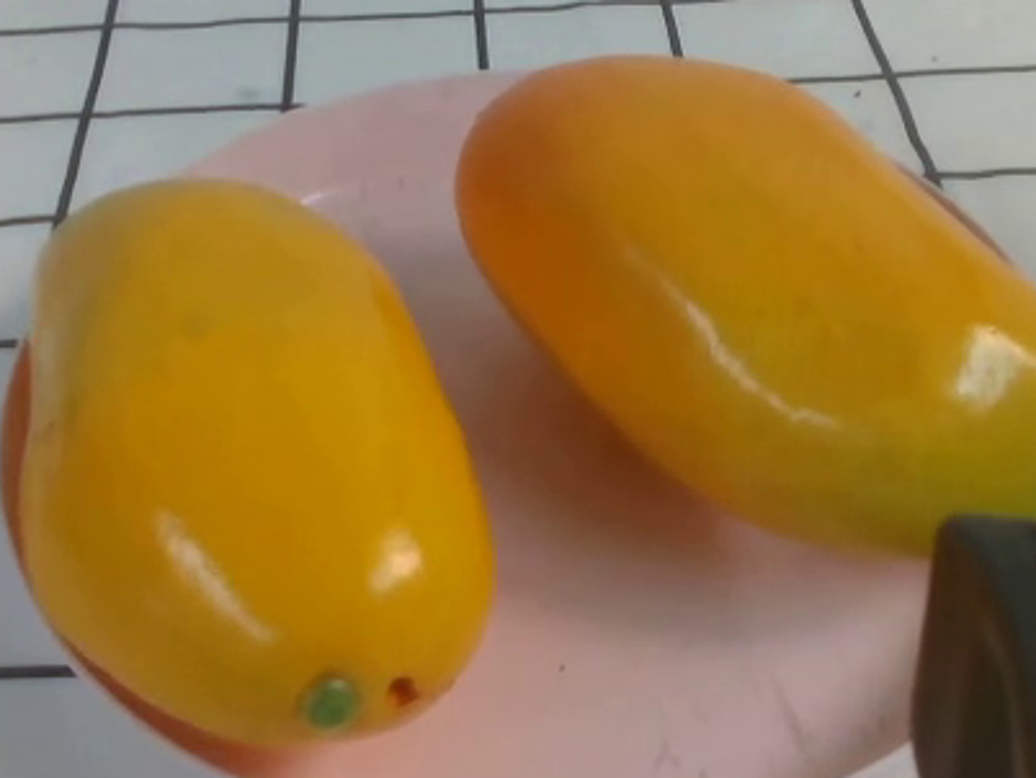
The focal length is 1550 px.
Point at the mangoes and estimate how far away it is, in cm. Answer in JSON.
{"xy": [771, 294], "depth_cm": 22.3}
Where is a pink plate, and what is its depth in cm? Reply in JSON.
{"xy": [642, 696], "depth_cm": 24.5}
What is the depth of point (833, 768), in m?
0.23
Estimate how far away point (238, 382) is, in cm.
20.8
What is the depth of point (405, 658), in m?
0.20
